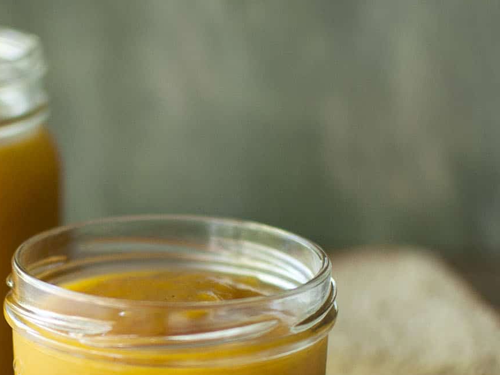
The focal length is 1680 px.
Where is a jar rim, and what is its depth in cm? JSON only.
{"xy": [177, 315], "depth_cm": 39.6}
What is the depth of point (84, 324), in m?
0.403
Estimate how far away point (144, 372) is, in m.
0.398
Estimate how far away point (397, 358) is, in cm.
54.3
